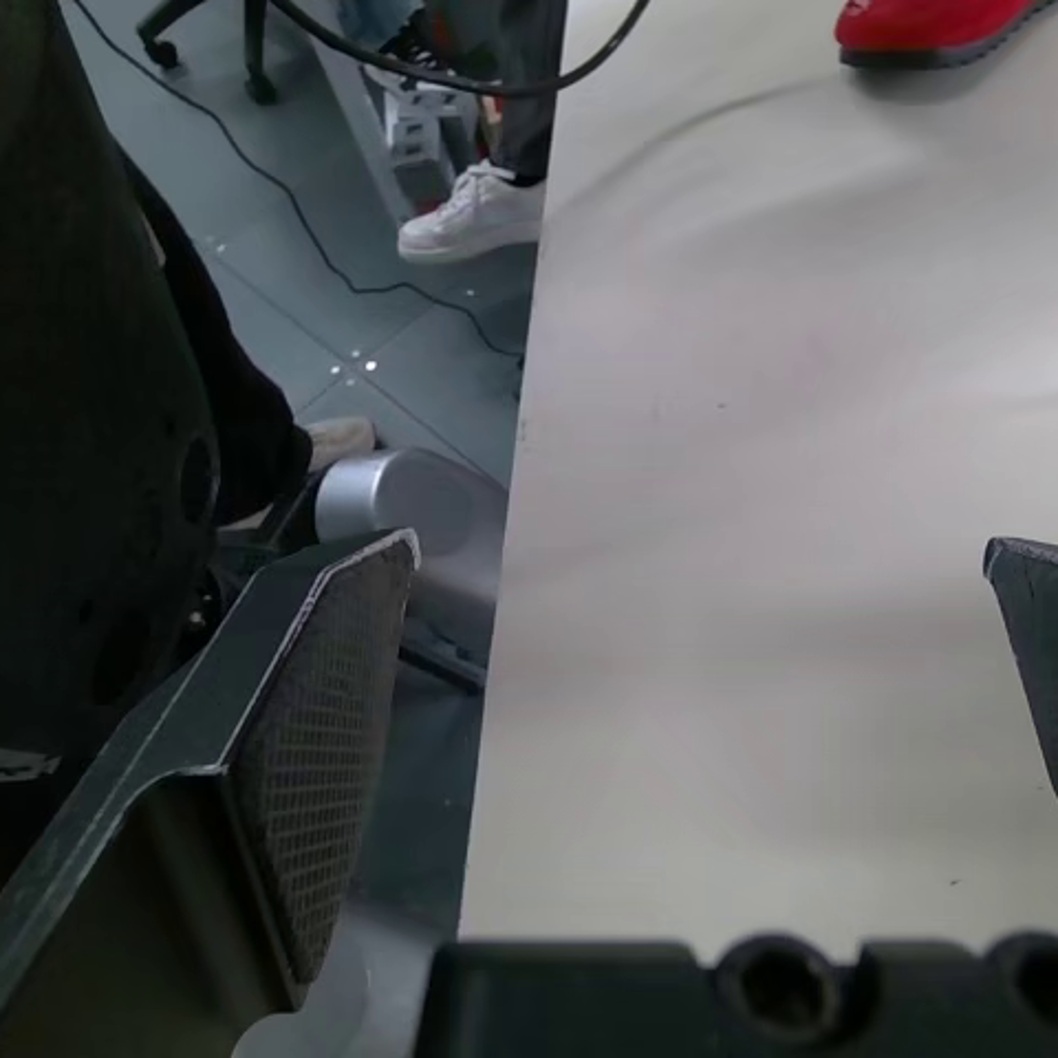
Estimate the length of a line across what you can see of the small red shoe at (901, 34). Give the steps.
Physical size ≈ 7.4 cm
Opposite edges: (836, 34), (1012, 34)
Size in pixels = 1012 - 836 = 176 px
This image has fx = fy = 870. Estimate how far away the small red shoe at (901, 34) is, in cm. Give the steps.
Depth = focal length × physical size / size in pixels = 870 × 7.4 / 176 = 36.6 cm
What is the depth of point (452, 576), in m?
0.457
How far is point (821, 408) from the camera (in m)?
0.303
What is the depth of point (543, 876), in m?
0.243
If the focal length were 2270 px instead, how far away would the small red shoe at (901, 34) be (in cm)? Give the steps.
Depth = focal length × physical size / size in pixels = 2270 × 7.4 / 176 = 95.4 cm
